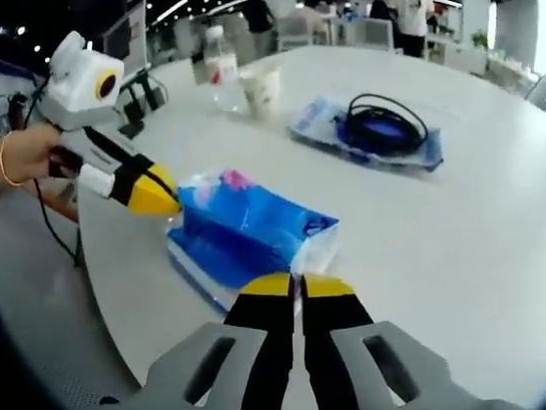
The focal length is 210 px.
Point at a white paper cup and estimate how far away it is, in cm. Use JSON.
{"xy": [259, 79], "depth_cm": 29.8}
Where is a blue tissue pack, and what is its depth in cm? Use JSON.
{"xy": [242, 234], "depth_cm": 14.0}
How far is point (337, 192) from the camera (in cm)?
21.6
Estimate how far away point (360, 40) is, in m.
1.91
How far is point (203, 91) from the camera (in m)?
0.56
